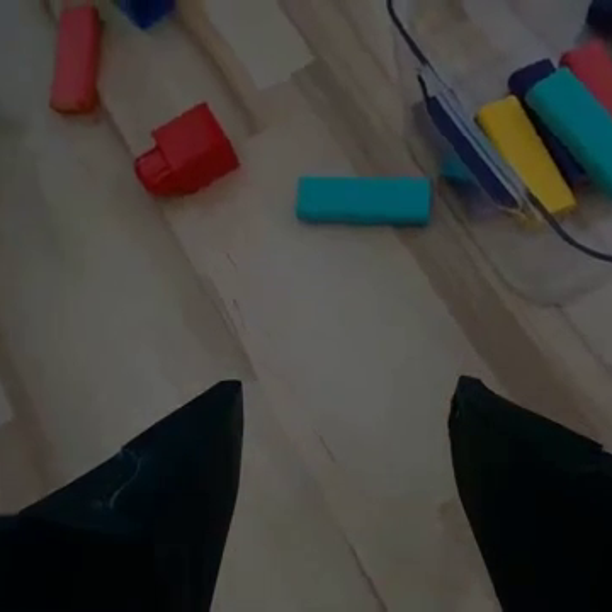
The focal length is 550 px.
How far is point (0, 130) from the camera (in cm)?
38.2
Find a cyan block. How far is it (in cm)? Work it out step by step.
Position in the image: (352, 201)
Edge pixels: (298, 199), (431, 202)
Apparent size = √((431 − 298)² + (202 − 199)²) = 133 px
Actual size ≈ 7.5 cm
Depth = focal length × actual size / apparent size = 550 × 7.5 / 133 = 31.0 cm
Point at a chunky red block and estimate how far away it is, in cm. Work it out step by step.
Position in the image: (191, 160)
Edge pixels: (141, 182), (224, 132)
Apparent size = √((224 − 141)² + (182 − 132)²) = 97 px
Actual size ≈ 5.7 cm
Depth = focal length × actual size / apparent size = 550 × 5.7 / 97 = 32.3 cm
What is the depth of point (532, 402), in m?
0.288
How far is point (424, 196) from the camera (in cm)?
31.0
